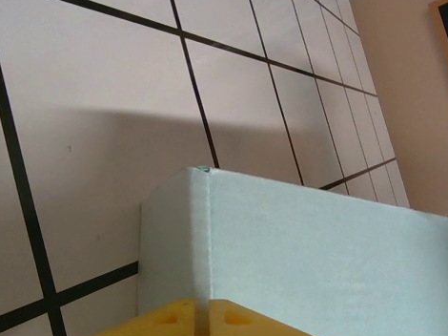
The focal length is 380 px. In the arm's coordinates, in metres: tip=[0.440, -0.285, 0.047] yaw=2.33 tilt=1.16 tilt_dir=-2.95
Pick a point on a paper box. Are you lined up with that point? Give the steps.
Paper box: at (339, 265)
Going straight down, the gripper lands at: (103, 325)
Error right in the picture ≈ 0.055 m
Error up in the picture ≈ 0.019 m
Picture right, in the arm's axes = (cos(yaw), sin(yaw)) = (cos(2.33), sin(2.33)) = (-0.688, 0.725)
Picture up, in the arm's axes = (-sin(yaw), cos(yaw)) = (-0.725, -0.688)
Move = error right * picture right + error up * picture up = 0.055 * (-0.688, 0.725) + 0.019 * (-0.725, -0.688) = (-0.052, 0.027) m
Goal = tip + move = (0.440, -0.285) + (-0.052, 0.027) = (0.388, -0.258) m
Length of the move = sqrt((-0.052)^2 + 0.027^2) = 0.059 m
Lined up (within 0.02 m)? 0.059 >= 0.02, so no
